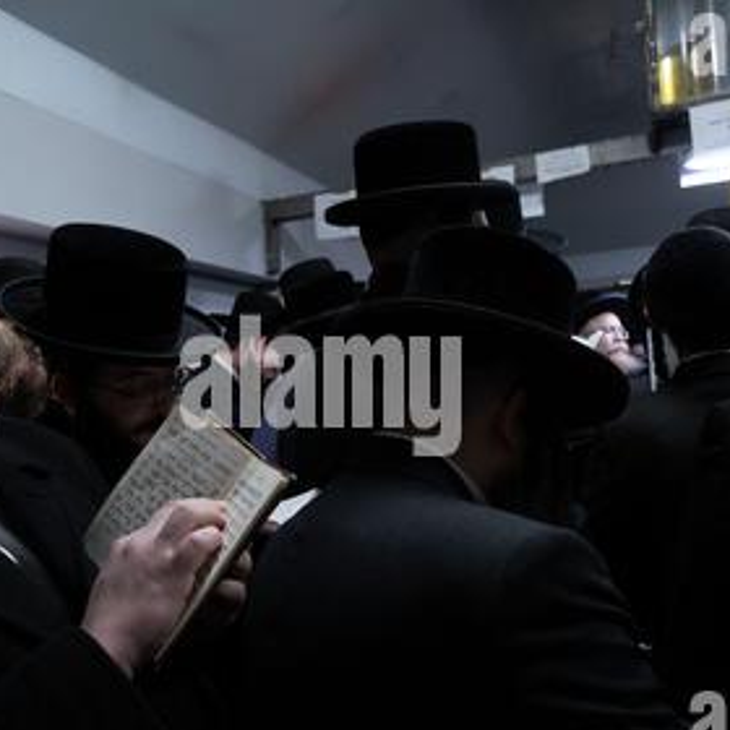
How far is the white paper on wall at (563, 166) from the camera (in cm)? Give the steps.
Opposite edges: (534, 169), (591, 158)
Real size ≈ 25.9 cm
Apparent size = sqrt((591 - 534)^2 + (169 - 158)^2) = 58 px
Focal length ≈ 880 px
Depth = focal length * real size / apparent size = 880 * 25.9 / 58 = 393.0 cm
